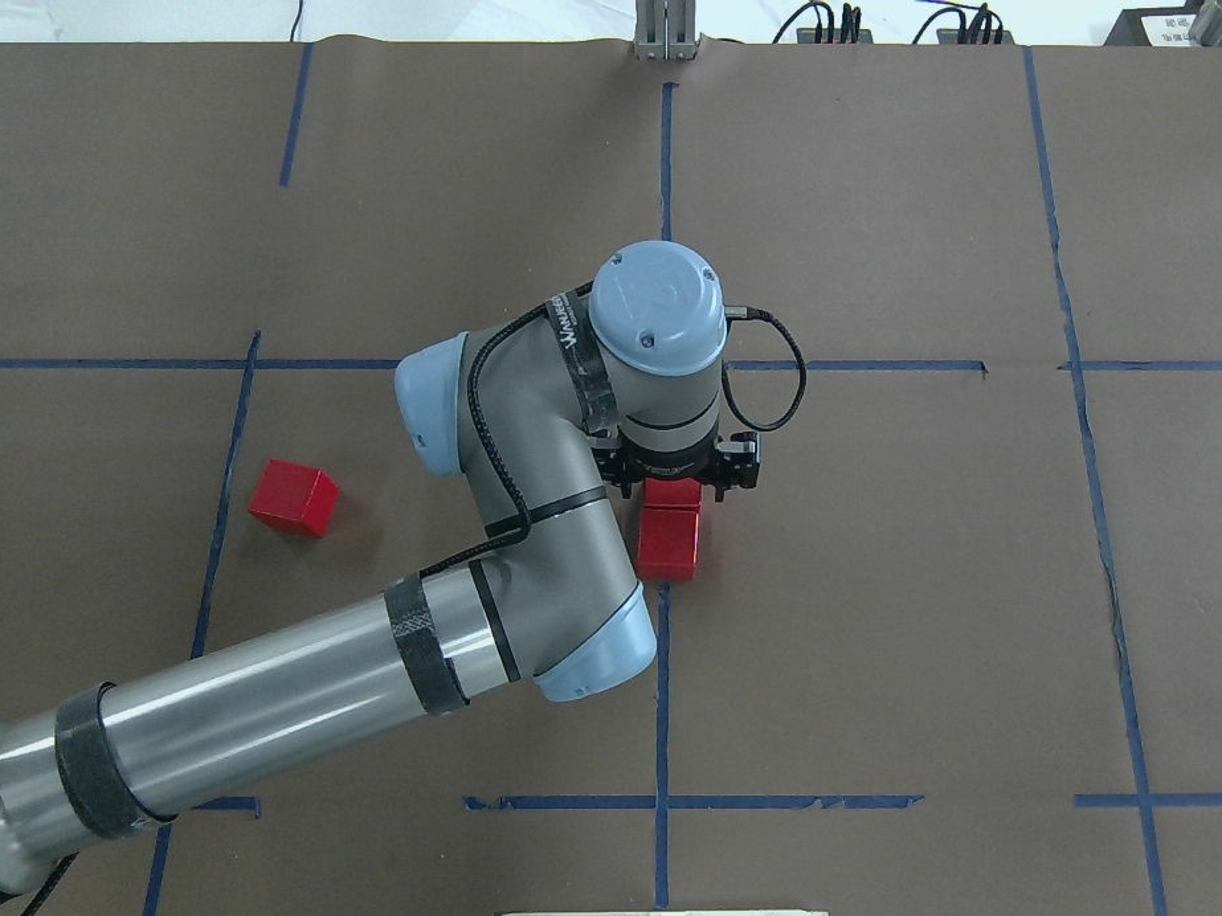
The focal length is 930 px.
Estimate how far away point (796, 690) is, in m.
0.791
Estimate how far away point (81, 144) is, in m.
0.982
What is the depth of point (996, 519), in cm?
84.8
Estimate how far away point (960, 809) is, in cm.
75.7
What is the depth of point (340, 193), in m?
0.965
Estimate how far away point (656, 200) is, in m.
0.971
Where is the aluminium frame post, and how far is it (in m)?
(663, 29), 0.992 m
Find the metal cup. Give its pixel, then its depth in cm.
(1218, 23), 107.7 cm
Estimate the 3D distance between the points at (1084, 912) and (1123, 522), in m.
0.334
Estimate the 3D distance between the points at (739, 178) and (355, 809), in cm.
70.7
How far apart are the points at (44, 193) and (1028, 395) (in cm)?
102.2
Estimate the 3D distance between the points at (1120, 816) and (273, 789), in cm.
69.3
